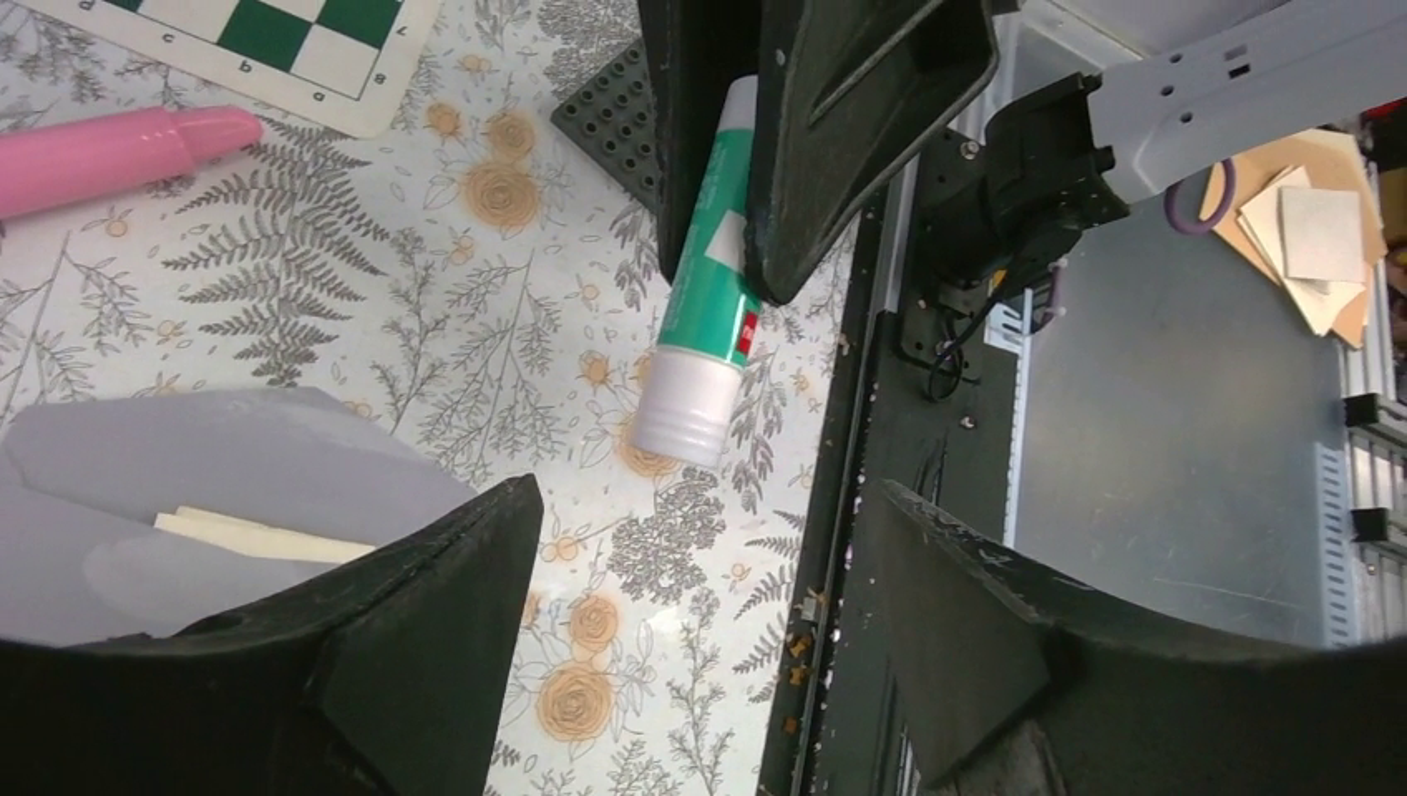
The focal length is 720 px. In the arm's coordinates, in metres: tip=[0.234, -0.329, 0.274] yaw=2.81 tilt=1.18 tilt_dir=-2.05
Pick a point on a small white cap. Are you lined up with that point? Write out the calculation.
Small white cap: at (691, 388)
Spot straight below the gripper: (535, 567)
Error right in the image ≈ -0.006 m, ignoring height (the point only appears right of the landing spot because of the viewpoint)
Error up in the image ≈ 0.019 m
Image right, in the arm's axes = (cos(yaw), sin(yaw)) = (cos(2.81), sin(2.81)) = (-0.946, 0.326)
Image up, in the arm's axes = (-sin(yaw), cos(yaw)) = (-0.326, -0.946)
Move = error right × image right + error up × image up = -0.006 × (-0.946, 0.326) + 0.019 × (-0.326, -0.946) = (-0.001, -0.020) m
Goal = tip + move = (0.234, -0.329) + (-0.001, -0.020) = (0.233, -0.349) m
Distance to move = √((-0.001)² + (-0.020)²) = 0.02002 m
Lined up (within 0.02 m)? 0.02002 ≥ 0.02, so no
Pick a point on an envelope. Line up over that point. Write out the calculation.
Envelope: at (266, 456)
Spot straight below the gripper: (535, 567)
Error right in the image ≈ -0.134 m
Error up in the image ≈ 0.049 m
Image right, in the arm's axes = (cos(yaw), sin(yaw)) = (cos(2.81), sin(2.81)) = (-0.946, 0.326)
Image up, in the arm's axes = (-sin(yaw), cos(yaw)) = (-0.326, -0.946)
Move = error right × image right + error up × image up = -0.134 × (-0.946, 0.326) + 0.049 × (-0.326, -0.946) = (0.111, -0.090) m
Goal = tip + move = (0.234, -0.329) + (0.111, -0.090) = (0.345, -0.419) m
Distance to move = √(0.111² + (-0.090)²) = 0.143 m
Lined up before the move (within 0.02 m)? 0.143 ≥ 0.02, so no
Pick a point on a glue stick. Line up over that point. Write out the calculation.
Glue stick: at (710, 315)
Spot straight below the gripper: (535, 567)
Error right in the image ≈ -0.003 m
Error up in the image ≈ 0.034 m
Image right, in the arm's axes = (cos(yaw), sin(yaw)) = (cos(2.81), sin(2.81)) = (-0.946, 0.326)
Image up, in the arm's axes = (-sin(yaw), cos(yaw)) = (-0.326, -0.946)
Move = error right × image right + error up × image up = -0.003 × (-0.946, 0.326) + 0.034 × (-0.326, -0.946) = (-0.008, -0.033) m
Goal = tip + move = (0.234, -0.329) + (-0.008, -0.033) = (0.226, -0.362) m
Distance to move = √((-0.008)² + (-0.033)²) = 0.034 m
Lined up before the move (within 0.02 m)? 0.034 ≥ 0.02, so no
